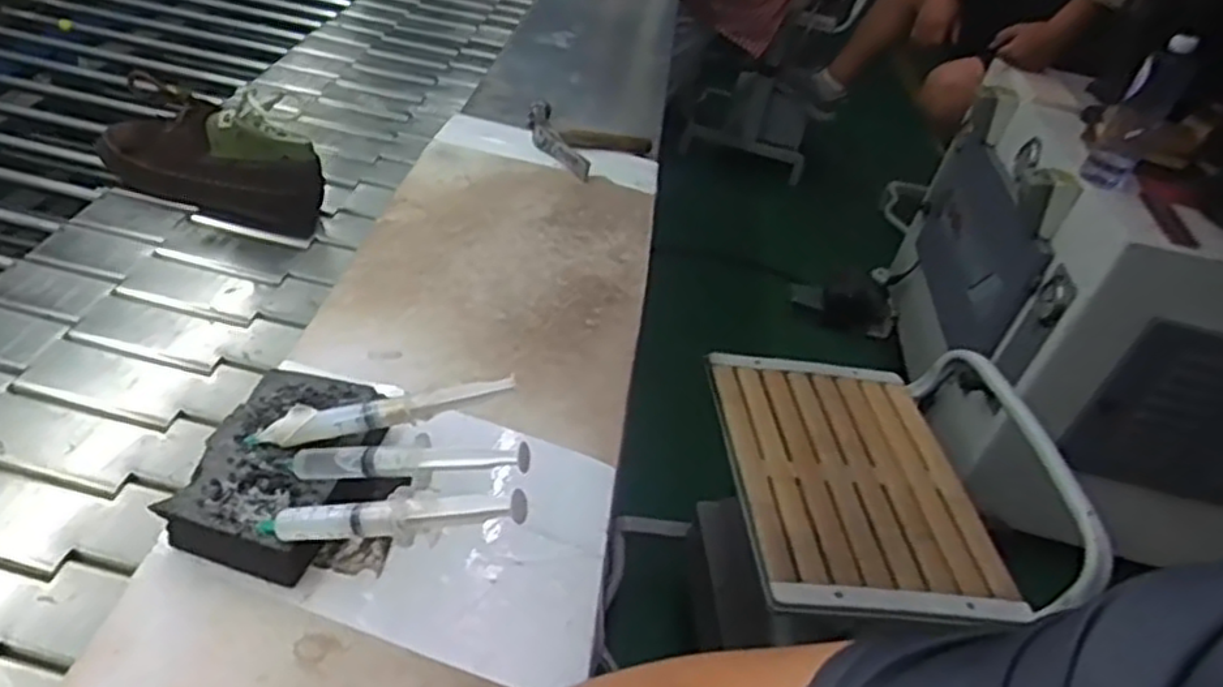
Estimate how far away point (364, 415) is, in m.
0.478
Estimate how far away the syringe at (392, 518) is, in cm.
40.1
